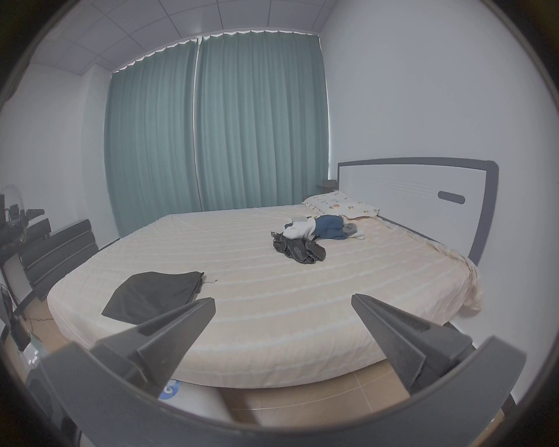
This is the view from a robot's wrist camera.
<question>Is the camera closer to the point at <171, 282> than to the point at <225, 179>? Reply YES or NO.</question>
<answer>YES</answer>
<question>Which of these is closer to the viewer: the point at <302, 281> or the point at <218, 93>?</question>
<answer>the point at <302, 281></answer>
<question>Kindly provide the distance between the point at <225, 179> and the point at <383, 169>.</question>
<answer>approx. 1.67 m</answer>
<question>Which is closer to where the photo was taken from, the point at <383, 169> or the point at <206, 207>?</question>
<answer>the point at <383, 169></answer>
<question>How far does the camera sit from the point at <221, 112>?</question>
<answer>approx. 1.50 m</answer>
